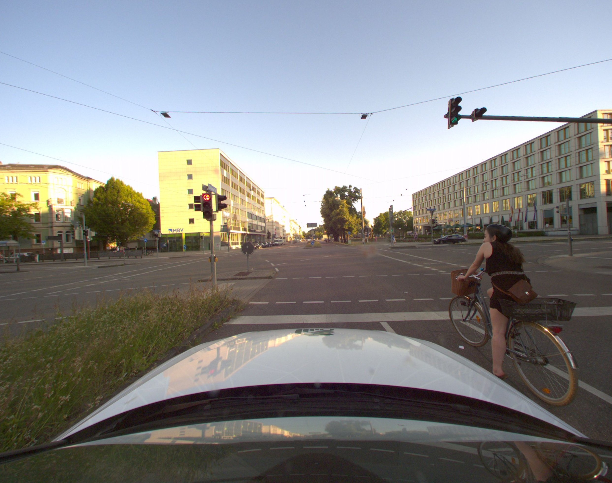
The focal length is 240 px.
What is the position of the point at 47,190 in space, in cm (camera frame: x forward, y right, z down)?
(4505, -4766, -939)

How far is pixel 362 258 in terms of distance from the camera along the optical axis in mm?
17759

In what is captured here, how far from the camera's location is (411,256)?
57.0ft

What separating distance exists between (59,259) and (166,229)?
74.2 feet

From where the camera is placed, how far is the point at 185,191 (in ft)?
178

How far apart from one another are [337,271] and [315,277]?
6.05 ft

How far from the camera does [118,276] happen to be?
47.7 ft

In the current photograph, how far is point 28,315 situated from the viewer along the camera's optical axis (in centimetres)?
640

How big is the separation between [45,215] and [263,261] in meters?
52.6

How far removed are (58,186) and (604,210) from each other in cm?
10190

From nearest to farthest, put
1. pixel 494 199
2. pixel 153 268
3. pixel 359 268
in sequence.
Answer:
pixel 359 268
pixel 153 268
pixel 494 199

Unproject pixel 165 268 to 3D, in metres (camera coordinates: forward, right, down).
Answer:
(16.90, -9.82, 1.88)

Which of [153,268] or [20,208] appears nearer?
[153,268]

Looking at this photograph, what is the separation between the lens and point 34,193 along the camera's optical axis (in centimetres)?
4480

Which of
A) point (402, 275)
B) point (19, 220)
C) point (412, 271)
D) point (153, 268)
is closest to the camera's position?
point (402, 275)

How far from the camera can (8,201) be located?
4010 cm

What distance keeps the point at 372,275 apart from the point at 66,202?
203 feet

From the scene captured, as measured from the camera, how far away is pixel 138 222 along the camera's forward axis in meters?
51.1

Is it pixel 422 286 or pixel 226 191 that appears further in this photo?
pixel 226 191

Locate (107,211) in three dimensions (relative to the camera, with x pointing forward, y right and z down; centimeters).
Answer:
(4453, -3646, -548)

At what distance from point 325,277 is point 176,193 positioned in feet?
180

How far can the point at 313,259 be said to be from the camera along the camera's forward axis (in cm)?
1825
